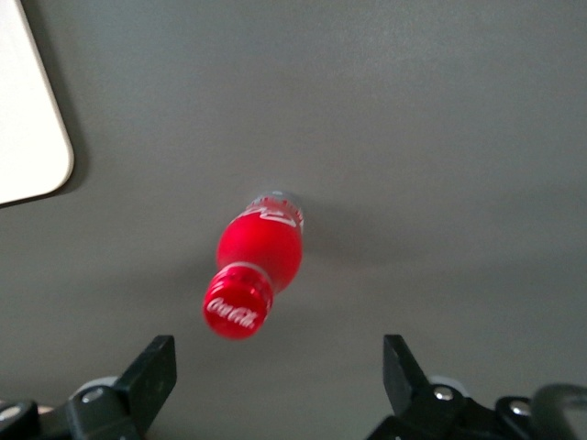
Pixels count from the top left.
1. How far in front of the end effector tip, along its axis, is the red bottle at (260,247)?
About 2.7 centimetres, forward only.
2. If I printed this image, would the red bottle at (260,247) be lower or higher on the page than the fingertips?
The red bottle at (260,247) is higher in the image.
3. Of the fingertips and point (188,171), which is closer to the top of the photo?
Point (188,171) is nearer the top of the photo than the fingertips.
